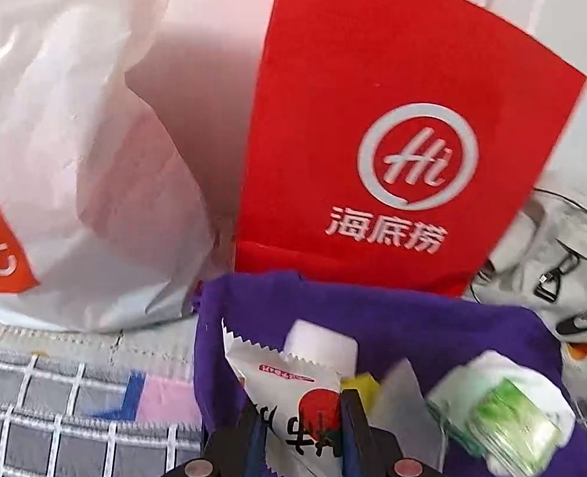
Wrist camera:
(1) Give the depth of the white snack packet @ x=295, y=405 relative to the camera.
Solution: Roughly 0.106 meters.
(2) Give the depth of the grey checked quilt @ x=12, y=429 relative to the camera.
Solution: Roughly 0.170 meters.
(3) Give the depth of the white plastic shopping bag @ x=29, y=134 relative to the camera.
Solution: Roughly 0.122 meters.
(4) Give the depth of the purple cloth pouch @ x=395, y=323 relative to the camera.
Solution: Roughly 0.304 meters.
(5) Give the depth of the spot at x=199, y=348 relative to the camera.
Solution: Roughly 0.225 meters.
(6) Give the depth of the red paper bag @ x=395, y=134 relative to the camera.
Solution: Roughly 0.225 meters.
